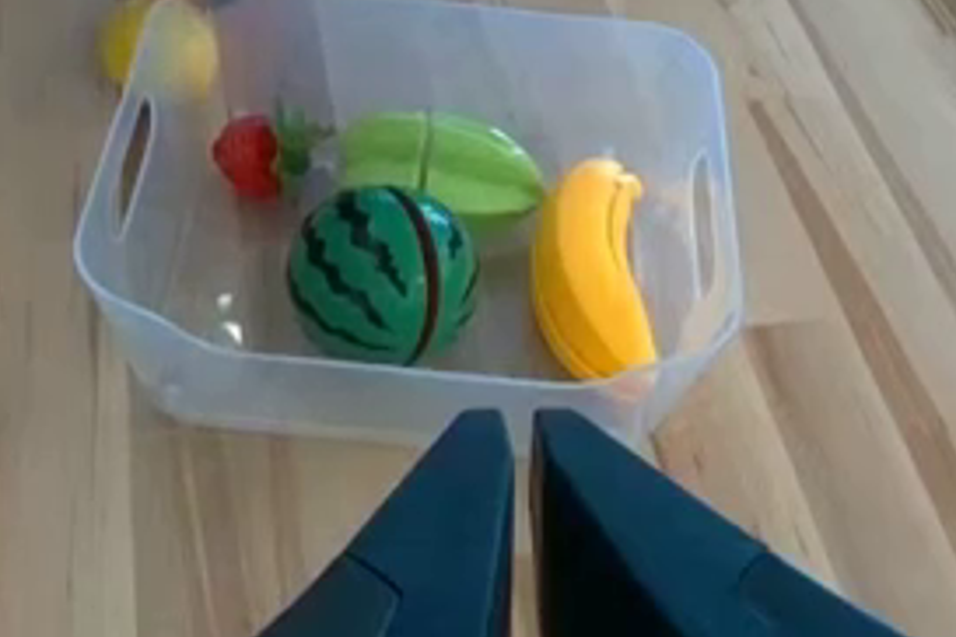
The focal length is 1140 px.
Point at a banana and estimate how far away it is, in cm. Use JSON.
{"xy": [593, 316], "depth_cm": 38.5}
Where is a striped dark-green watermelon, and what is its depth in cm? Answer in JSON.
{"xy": [383, 264], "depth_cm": 38.2}
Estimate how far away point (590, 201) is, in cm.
40.2
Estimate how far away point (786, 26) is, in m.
0.543
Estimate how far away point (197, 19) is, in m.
0.414
